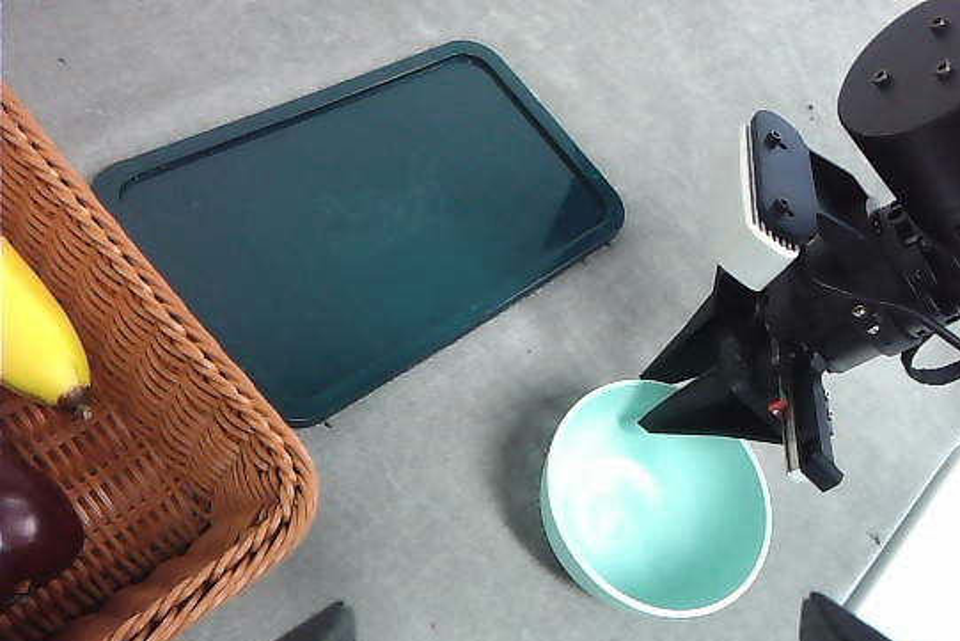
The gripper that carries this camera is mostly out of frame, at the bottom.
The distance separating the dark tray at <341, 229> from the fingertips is 14.6 inches.
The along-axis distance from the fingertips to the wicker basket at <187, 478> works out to 8.4 inches.
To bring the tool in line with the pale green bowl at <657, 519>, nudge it right.
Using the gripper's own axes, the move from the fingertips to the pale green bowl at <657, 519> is 1.6 inches to the right, 5.2 inches down and 11.6 inches forward.
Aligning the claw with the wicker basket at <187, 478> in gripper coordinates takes 6.7 inches to the left and 2.8 inches down.
